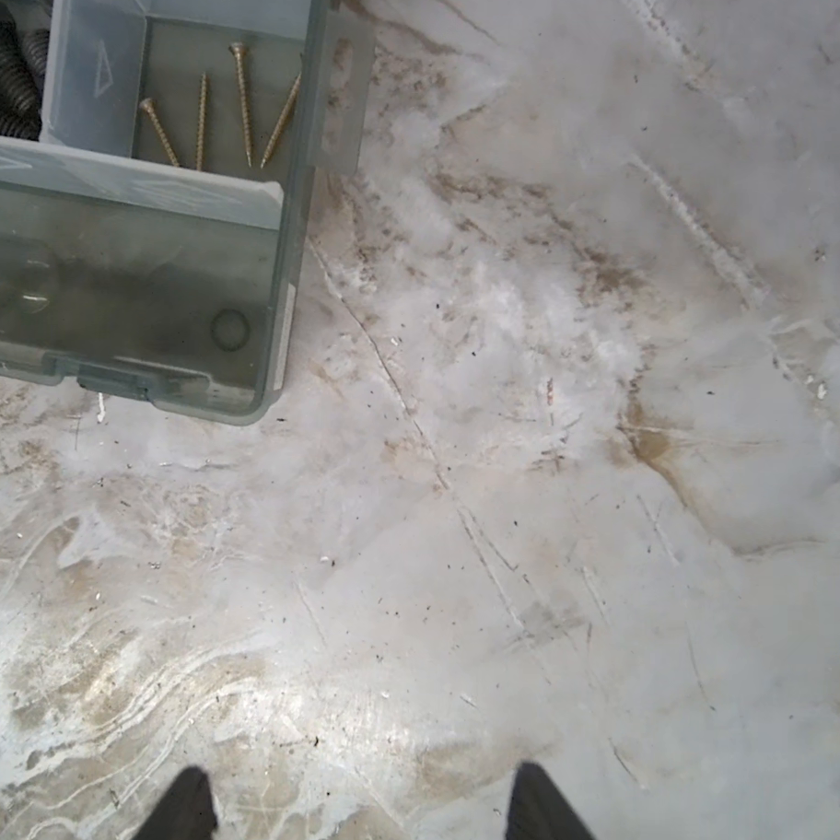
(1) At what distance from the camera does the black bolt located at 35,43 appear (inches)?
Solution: I'd say 8.7 in.
